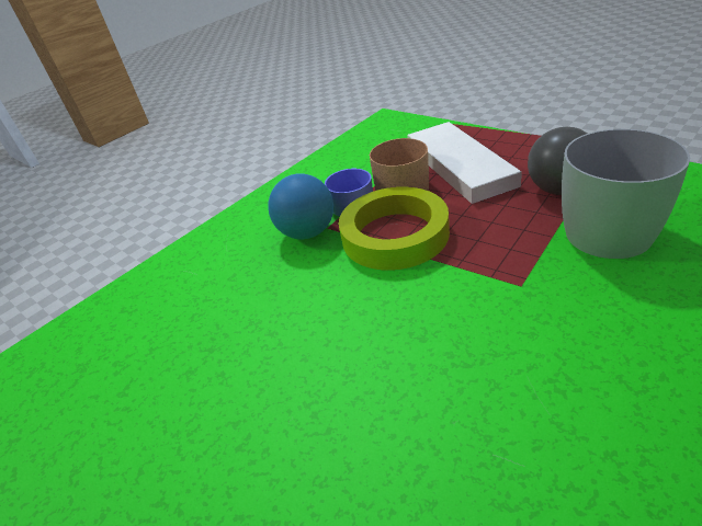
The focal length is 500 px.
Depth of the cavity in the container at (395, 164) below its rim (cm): 4
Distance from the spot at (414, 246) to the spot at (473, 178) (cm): 13
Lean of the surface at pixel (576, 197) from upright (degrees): 3
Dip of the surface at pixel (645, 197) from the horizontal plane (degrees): 89
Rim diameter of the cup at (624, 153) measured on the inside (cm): 9
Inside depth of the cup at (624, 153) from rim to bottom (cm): 8
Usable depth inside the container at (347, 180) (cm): 3
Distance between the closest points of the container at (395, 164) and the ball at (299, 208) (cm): 6
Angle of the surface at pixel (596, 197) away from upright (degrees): 2
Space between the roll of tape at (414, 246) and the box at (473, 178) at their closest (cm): 4
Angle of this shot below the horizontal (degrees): 38
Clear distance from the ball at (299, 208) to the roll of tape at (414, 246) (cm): 1
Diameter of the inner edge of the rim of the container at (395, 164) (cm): 6
